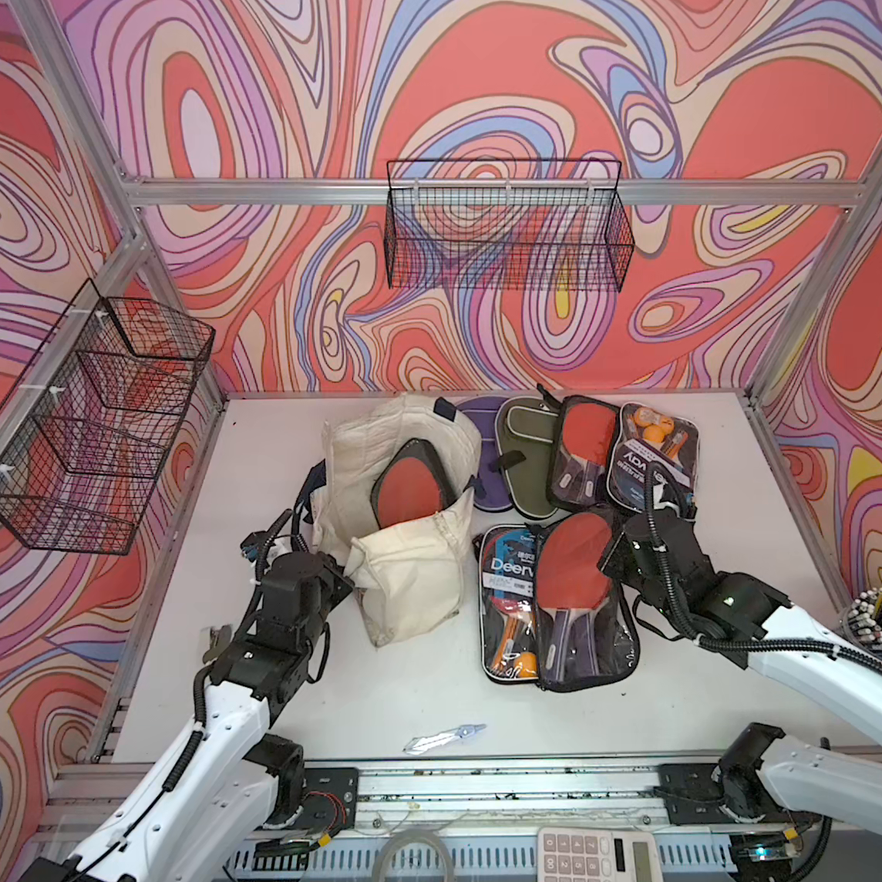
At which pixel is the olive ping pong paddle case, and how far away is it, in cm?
(528, 433), 110.3 cm
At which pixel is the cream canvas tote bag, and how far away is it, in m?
(406, 576), 0.816 m
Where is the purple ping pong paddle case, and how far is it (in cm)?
(496, 496), 104.3 cm
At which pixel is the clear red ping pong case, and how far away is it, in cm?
(585, 445), 108.5 cm
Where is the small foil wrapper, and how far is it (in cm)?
(431, 741), 79.5 cm
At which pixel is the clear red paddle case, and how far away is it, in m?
(414, 484), 0.993 m
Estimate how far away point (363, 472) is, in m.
1.034
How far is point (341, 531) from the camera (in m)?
1.010
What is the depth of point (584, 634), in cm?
79.6
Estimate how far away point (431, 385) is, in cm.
125.4
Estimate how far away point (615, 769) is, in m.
0.783
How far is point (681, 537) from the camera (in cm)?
58.8
